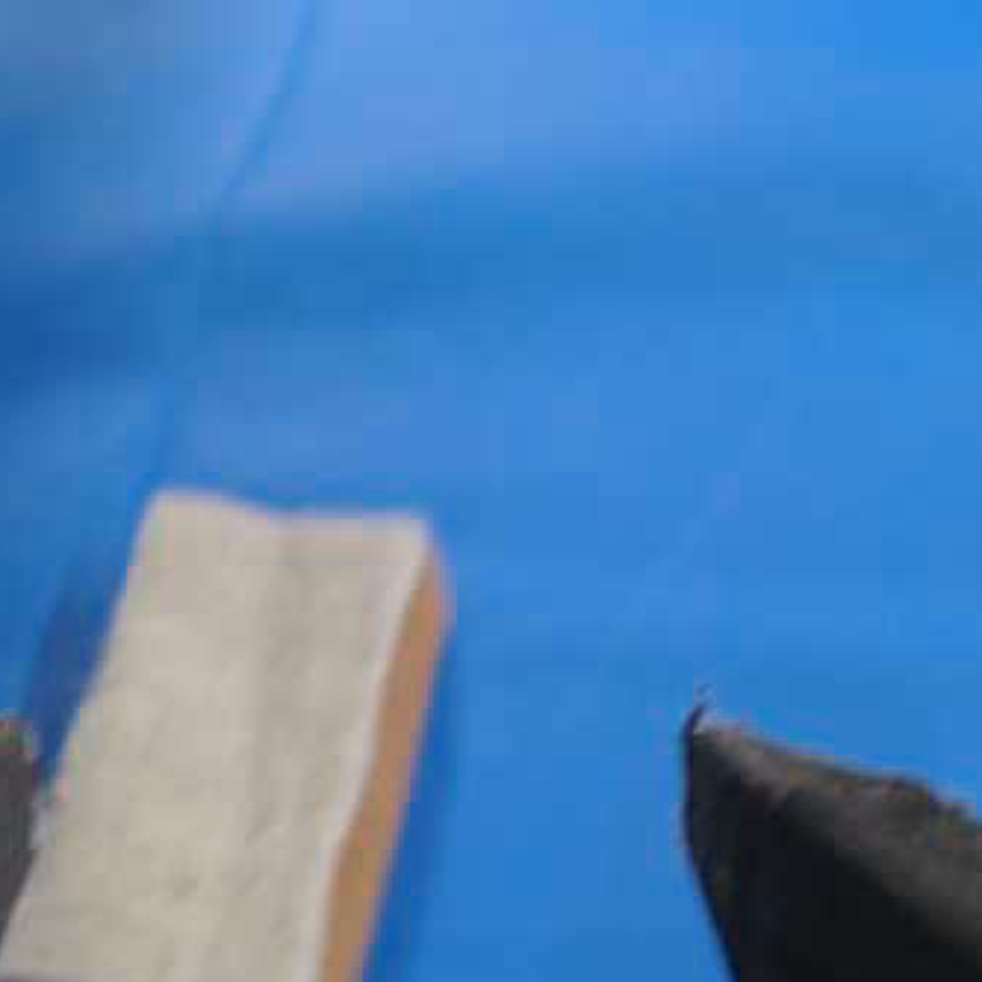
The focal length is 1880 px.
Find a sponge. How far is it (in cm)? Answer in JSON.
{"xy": [222, 812], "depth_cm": 30.7}
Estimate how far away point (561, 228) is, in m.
0.423
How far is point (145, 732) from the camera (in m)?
0.317
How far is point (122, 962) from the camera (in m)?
0.295
